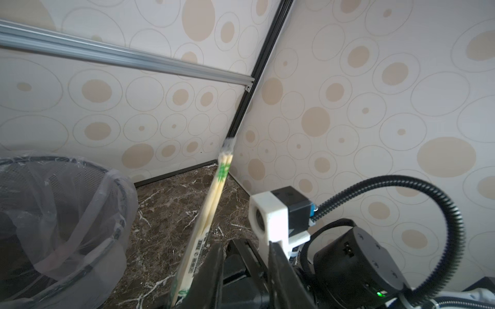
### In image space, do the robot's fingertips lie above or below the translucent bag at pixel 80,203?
below

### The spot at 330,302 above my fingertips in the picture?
nope

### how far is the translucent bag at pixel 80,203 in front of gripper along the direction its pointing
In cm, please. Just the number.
21.0

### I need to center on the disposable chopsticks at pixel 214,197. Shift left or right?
left

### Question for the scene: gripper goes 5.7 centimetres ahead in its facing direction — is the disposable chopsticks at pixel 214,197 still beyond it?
nope

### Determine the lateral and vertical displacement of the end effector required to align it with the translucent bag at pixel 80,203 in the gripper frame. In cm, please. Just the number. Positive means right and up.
[-33.6, -15.6]

